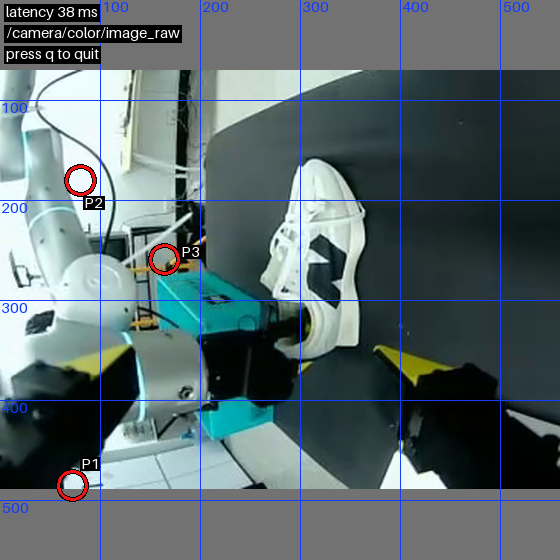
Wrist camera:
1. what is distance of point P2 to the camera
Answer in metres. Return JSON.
{"value_m": 2.58}
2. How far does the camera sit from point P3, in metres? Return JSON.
{"value_m": 3.30}
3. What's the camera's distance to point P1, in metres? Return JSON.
{"value_m": 2.25}
